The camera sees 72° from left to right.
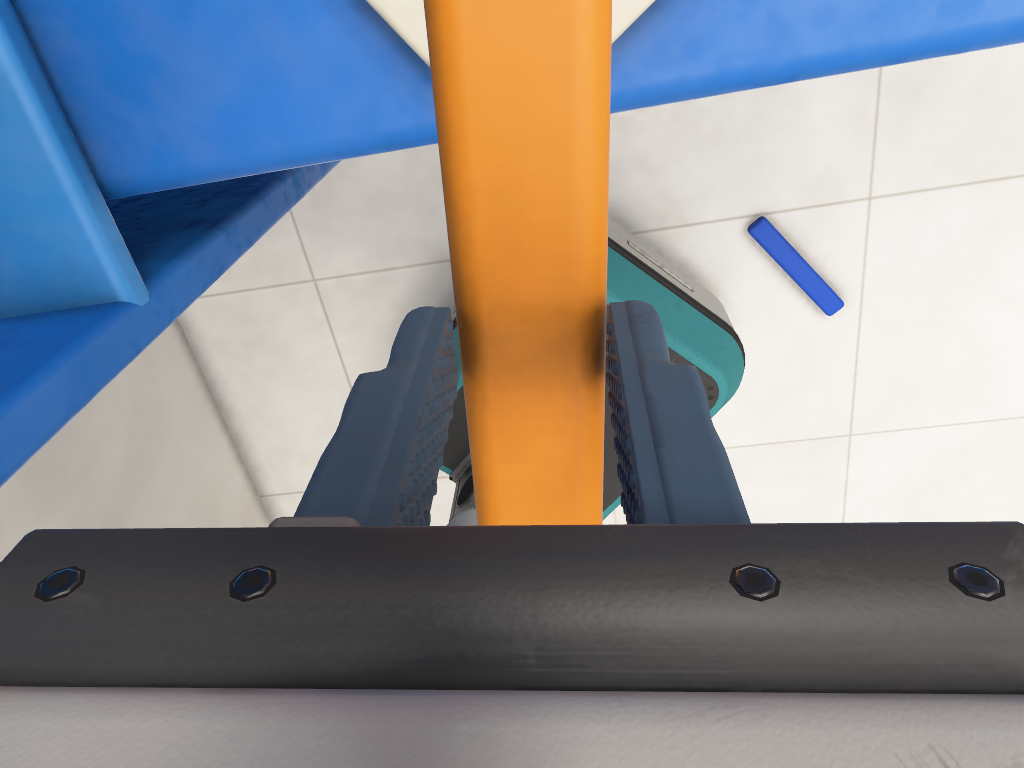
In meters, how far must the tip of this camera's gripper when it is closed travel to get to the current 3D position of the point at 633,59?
0.337

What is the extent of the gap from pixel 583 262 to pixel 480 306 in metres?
0.024

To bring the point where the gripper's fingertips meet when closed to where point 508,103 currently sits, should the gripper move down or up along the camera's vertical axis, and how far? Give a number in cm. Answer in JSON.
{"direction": "up", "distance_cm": 4.3}

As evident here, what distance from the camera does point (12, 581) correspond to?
7.5cm

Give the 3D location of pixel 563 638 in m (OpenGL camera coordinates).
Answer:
(0.005, -0.023, -0.065)

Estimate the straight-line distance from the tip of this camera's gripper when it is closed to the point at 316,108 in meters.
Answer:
0.366

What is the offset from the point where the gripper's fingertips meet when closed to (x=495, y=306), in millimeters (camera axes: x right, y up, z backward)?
(-8, 7, 8)

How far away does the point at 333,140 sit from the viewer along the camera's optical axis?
471 mm

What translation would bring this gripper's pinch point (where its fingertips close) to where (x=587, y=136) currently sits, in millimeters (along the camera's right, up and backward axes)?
(10, 38, 27)

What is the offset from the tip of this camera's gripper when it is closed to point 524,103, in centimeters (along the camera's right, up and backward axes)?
(-0.2, 4.3, 3.0)

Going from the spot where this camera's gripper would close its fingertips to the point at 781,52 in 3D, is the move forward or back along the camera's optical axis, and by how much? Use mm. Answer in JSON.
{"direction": "forward", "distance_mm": 264}

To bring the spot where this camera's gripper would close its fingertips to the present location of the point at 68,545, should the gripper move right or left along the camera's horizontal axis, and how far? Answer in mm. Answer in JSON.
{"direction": "left", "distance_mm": 54}

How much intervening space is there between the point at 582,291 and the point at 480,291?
22 millimetres

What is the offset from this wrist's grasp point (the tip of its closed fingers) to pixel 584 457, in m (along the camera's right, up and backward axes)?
(0.014, -0.028, -0.013)

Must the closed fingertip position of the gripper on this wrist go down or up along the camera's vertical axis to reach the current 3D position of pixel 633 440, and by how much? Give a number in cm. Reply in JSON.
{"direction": "down", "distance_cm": 1.9}

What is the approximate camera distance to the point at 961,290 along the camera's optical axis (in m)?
1.282

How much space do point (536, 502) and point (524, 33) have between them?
0.360ft

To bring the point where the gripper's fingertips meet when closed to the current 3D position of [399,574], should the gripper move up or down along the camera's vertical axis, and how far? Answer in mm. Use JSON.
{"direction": "down", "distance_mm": 29}

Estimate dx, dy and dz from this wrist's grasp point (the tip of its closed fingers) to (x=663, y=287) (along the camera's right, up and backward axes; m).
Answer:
(0.230, 0.139, -0.931)

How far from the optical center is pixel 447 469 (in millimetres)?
1221
